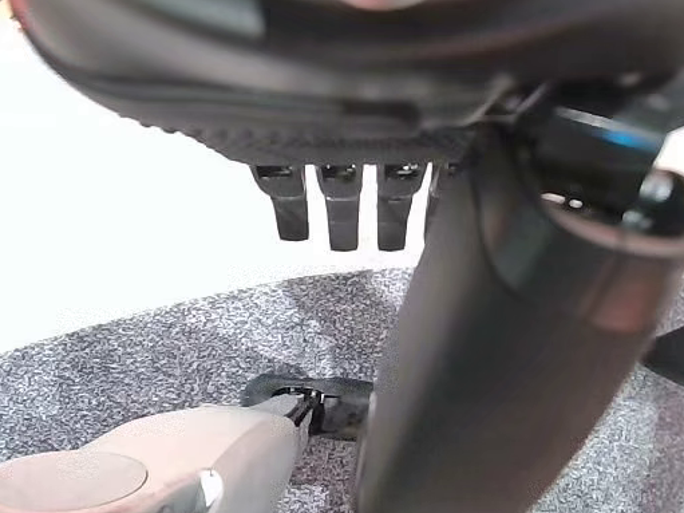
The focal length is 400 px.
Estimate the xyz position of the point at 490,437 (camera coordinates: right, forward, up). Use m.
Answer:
(0.022, 0.059, -0.027)

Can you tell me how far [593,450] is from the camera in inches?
18.69

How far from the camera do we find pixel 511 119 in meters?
0.058

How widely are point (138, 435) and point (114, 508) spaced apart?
73mm

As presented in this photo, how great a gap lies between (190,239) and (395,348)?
1.550 ft

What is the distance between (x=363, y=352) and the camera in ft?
1.580

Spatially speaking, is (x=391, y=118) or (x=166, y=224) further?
(x=166, y=224)

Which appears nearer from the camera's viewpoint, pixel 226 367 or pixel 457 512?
pixel 457 512

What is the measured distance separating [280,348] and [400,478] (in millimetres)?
426

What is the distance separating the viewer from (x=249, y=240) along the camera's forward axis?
0.505 m

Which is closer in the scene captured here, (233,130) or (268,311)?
(233,130)

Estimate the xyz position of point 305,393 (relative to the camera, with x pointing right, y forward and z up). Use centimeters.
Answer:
(-3.8, 44.4, -14.8)

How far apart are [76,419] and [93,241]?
7.79 inches

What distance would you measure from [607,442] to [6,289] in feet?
2.406

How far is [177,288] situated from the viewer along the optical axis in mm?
493

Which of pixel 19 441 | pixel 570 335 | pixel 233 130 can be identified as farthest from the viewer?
pixel 19 441

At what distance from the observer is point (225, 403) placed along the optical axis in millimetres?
473

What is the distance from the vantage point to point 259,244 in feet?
1.654

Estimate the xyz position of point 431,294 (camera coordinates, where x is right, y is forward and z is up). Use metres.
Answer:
(0.014, 0.061, -0.006)

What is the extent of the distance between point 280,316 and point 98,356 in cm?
20.5

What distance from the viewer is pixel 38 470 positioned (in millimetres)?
178

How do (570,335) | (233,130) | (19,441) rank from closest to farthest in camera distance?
(570,335) → (233,130) → (19,441)

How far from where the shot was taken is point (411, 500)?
2.77 inches
